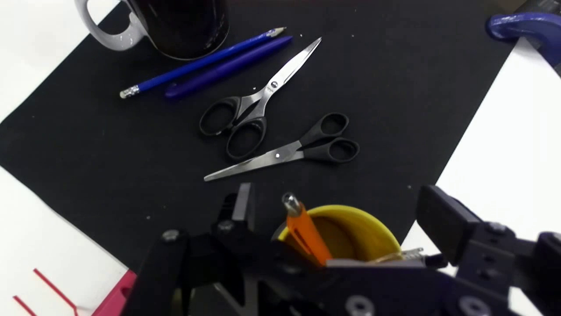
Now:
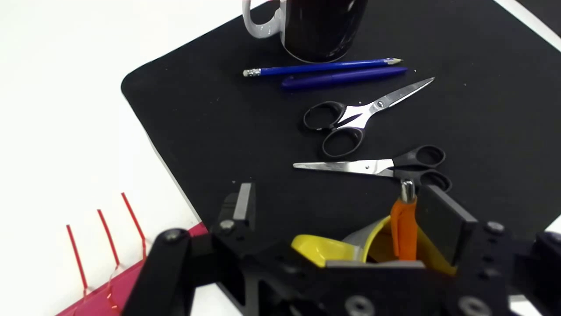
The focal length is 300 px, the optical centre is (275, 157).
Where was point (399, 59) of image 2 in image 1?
[281, 28]
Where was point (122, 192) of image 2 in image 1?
[33, 268]
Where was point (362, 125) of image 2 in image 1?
[261, 113]
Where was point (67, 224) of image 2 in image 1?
out of view
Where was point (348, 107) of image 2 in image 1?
[242, 98]
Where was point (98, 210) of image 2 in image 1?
[14, 296]
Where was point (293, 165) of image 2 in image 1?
[204, 178]
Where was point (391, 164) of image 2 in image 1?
[299, 145]
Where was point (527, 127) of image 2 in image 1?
[418, 63]
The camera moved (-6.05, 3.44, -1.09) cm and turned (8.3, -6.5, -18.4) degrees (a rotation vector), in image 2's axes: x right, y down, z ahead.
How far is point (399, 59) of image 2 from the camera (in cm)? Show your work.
In image 1: (281, 28)
Lens distortion: small
Without the rotation = (281, 28) rotated by (-8.3, 6.5, 18.4) degrees = (346, 88)
Shift in x = 346 - 399 = -53 px
Pixels from centre = 346 - 275 = 71 px
Depth = (focal length · move right - pixels from centre · move ahead) / shift = (300 · (-6.05) - 71 · (-1.09)) / (-53) = (-1815 - (-77.39)) / (-53) = -1737.61 / (-53) = 32.8 cm
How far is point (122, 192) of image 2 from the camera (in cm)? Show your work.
In image 1: (33, 268)
Lens distortion: small
Without the rotation = (33, 268) rotated by (-8.3, 6.5, 18.4) degrees = (48, 232)
Shift in x = 48 - 122 = -74 px
Pixels from centre = 48 - 275 = -227 px
Depth = (focal length · move right - pixels from centre · move ahead) / shift = (300 · (-6.05) - (-227) · (-1.09)) / (-74) = (-1815 - 247.43) / (-74) = -2062.43 / (-74) = 27.9 cm
